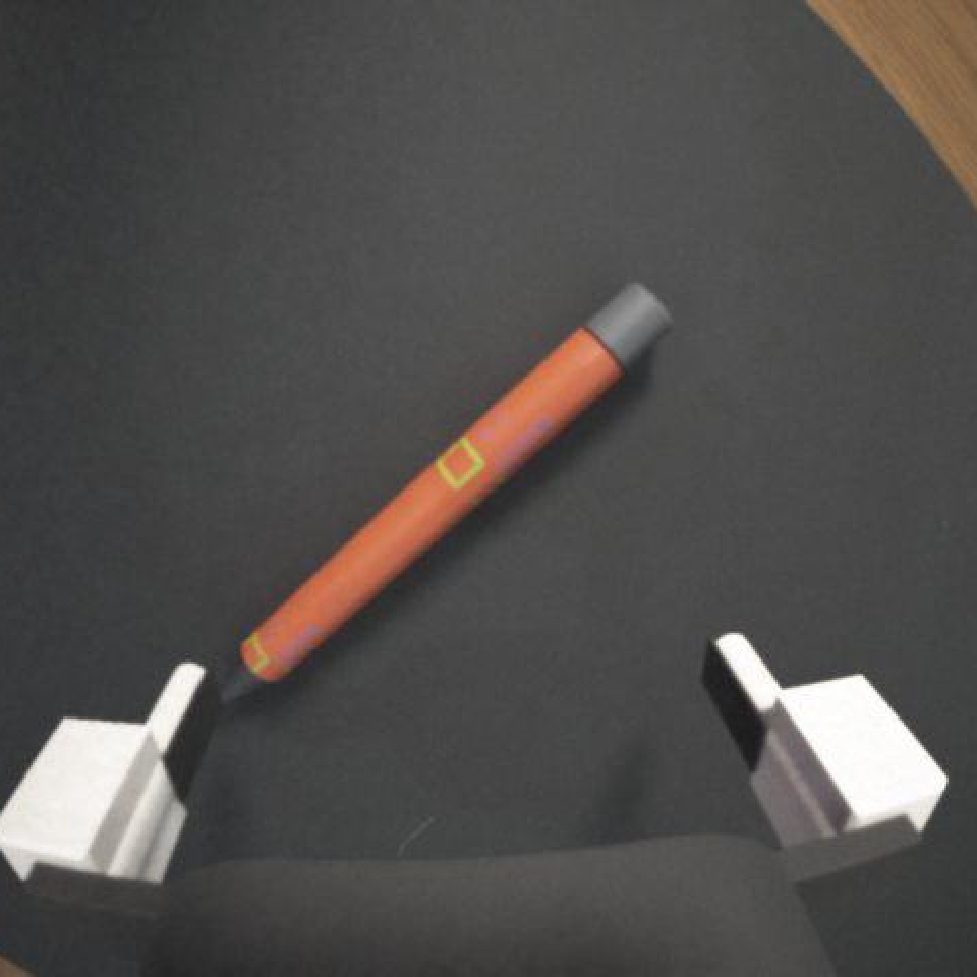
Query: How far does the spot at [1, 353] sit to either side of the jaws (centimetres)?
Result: left 11.4
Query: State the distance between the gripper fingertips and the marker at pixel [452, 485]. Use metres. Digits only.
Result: 0.040
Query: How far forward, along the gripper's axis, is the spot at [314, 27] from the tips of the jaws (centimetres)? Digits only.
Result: 3.3
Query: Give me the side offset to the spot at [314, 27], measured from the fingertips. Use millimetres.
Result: left 30
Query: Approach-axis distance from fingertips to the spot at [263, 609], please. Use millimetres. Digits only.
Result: 31
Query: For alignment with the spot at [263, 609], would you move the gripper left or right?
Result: left
